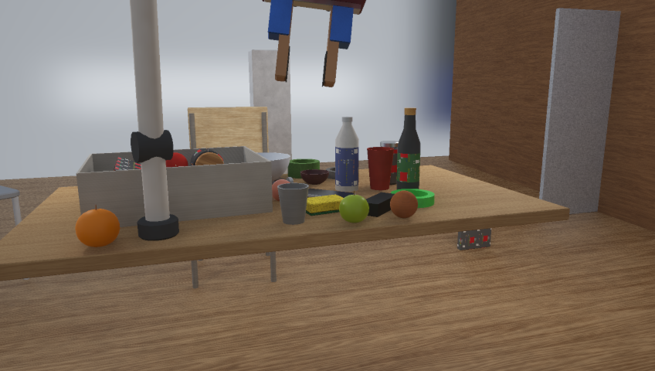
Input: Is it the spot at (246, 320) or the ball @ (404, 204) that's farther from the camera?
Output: The spot at (246, 320) is the more distant one.
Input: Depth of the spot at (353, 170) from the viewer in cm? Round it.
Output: The depth is 132 centimetres.
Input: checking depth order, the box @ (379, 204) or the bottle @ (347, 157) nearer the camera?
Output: The box is closer to the camera.
